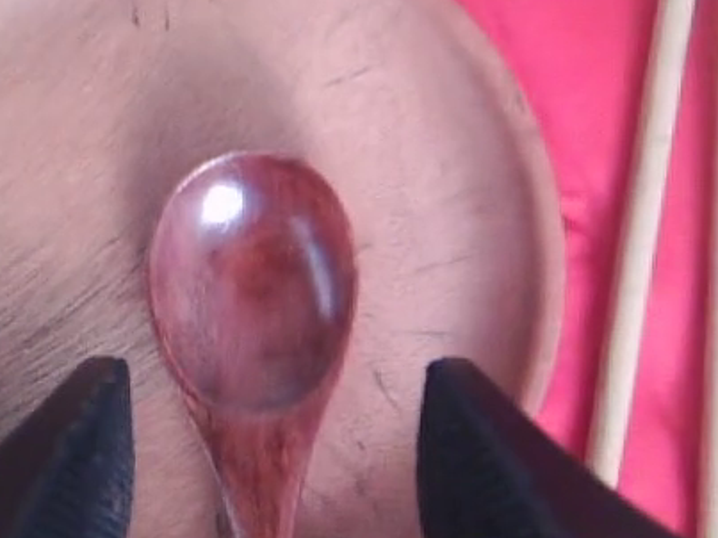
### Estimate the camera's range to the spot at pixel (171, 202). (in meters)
0.169 m

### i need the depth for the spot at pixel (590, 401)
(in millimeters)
187 mm

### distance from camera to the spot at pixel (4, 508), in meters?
0.079 m

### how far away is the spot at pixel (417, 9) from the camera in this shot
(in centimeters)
17.8 cm

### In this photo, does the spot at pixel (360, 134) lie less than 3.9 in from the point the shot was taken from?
No

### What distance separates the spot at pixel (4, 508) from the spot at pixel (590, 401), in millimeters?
133 mm

